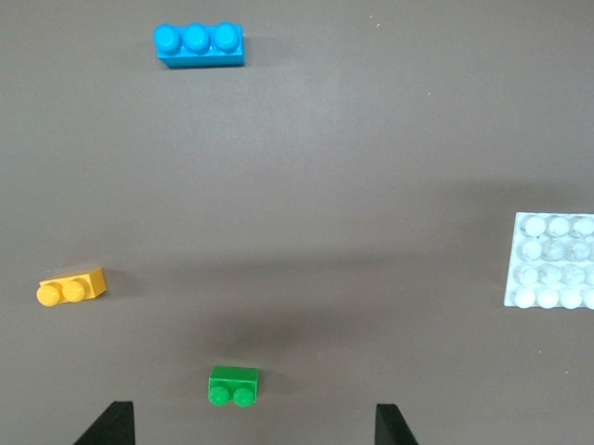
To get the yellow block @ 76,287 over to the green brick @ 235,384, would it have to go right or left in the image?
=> right
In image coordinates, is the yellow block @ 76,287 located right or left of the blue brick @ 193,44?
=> left
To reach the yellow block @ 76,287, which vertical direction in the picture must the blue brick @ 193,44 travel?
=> down
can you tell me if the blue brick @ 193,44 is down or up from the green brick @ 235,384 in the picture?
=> up
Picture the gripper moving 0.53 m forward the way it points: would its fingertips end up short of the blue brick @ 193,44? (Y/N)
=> N
